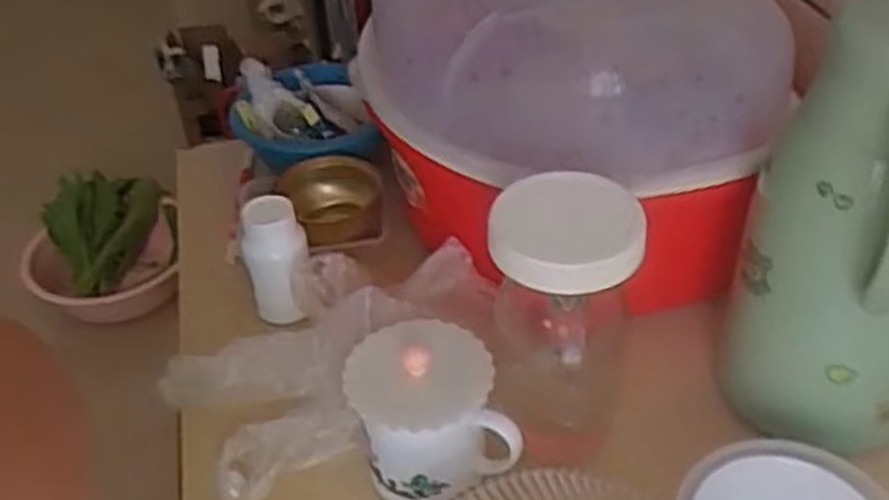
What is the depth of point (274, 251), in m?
0.71
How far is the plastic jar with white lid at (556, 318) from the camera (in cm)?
60.3
